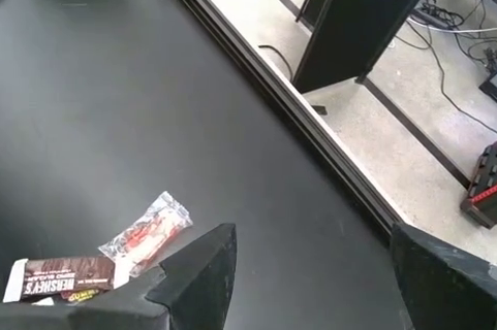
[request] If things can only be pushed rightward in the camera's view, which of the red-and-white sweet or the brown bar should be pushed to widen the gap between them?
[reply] the red-and-white sweet
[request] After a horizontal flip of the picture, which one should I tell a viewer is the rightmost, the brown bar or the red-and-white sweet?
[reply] the brown bar
